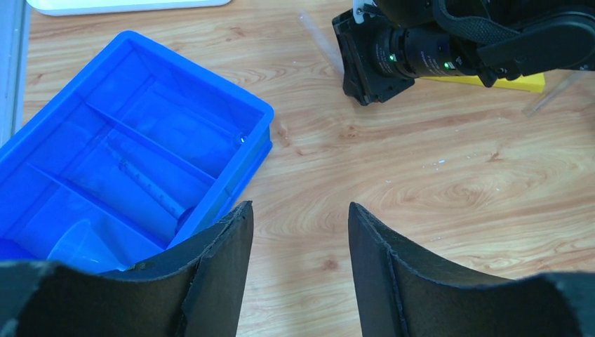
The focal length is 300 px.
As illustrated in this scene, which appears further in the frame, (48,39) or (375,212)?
(48,39)

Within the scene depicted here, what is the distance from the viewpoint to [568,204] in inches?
15.20

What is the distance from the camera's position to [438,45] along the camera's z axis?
0.225 meters

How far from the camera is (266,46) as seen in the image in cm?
43.8

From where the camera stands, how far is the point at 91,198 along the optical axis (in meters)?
0.325

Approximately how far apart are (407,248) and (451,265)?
0.014 metres

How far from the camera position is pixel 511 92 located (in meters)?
0.437

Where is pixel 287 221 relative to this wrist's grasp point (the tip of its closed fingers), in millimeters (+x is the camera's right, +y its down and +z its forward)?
(-17, 42, 211)

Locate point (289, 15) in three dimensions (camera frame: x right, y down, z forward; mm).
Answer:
(-21, -238, 459)

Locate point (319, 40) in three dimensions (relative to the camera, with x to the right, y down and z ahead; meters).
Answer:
(0.025, -0.194, 0.447)

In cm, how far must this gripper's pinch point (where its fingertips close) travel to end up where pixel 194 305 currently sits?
8.7

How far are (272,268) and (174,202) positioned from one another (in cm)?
13.1

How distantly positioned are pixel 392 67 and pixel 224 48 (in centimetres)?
25.9

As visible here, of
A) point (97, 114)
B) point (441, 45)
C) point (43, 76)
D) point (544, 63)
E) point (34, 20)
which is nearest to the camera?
point (544, 63)

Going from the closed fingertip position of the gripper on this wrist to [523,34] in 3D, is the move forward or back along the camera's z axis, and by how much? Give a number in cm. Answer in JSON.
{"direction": "forward", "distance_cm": 2.3}

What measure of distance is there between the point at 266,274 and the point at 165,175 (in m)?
0.169

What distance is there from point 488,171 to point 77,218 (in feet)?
1.658

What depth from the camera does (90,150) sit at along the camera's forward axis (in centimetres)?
36.4

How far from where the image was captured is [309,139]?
0.396m

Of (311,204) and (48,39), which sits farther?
(48,39)

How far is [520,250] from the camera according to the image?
36.4 cm

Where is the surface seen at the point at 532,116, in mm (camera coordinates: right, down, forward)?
(326, -78, 426)

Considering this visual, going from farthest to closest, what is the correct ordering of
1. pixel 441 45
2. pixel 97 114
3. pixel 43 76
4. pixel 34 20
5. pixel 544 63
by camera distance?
pixel 34 20
pixel 43 76
pixel 97 114
pixel 441 45
pixel 544 63

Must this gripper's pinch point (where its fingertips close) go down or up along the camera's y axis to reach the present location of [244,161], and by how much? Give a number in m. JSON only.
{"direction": "up", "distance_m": 0.027}

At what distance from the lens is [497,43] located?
0.184m

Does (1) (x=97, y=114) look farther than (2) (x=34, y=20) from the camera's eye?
No

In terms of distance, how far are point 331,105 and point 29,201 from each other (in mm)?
367
